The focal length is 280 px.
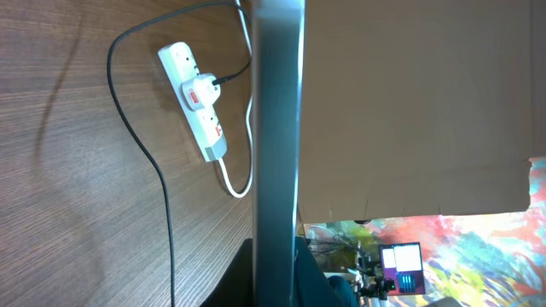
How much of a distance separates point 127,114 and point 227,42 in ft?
1.170

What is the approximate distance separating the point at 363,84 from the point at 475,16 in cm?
29.9

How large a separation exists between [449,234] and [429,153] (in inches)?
74.71

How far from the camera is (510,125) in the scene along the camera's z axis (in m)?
0.717

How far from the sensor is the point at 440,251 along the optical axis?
2301 mm

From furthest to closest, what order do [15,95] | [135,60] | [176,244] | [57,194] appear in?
[176,244] → [135,60] → [57,194] → [15,95]

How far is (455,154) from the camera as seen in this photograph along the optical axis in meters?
0.771

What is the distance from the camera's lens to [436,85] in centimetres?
73.5

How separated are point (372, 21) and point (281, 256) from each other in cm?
81.1

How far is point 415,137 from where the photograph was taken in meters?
0.787

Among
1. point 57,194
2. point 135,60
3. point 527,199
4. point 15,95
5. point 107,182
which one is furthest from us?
point 527,199

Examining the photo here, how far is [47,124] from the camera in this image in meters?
0.273

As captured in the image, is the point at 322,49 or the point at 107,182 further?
the point at 322,49

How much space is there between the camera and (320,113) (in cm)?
83.9

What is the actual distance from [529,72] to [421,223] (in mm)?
1896

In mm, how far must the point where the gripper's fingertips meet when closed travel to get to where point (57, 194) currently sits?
279

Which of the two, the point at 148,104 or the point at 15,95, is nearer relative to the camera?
the point at 15,95

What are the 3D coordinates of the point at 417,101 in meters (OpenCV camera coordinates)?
(0.397, -0.147, 0.758)

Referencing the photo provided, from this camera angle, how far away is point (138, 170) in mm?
367

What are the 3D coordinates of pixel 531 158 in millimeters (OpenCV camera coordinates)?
(683, 10, 723)

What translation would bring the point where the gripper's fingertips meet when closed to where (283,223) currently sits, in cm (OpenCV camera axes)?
(0.3, -1.9, -3.8)

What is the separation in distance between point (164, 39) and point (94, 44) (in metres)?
0.132

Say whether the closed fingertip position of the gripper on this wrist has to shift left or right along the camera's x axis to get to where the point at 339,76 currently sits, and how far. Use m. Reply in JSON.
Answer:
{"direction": "right", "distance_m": 0.191}

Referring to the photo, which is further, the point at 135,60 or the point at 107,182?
the point at 135,60

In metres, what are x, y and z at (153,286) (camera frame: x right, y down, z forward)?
(-0.160, 0.176, 0.365)

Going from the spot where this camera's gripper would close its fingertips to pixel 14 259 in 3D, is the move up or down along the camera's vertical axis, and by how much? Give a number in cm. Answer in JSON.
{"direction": "down", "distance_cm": 5.7}

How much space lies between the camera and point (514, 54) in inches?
26.50
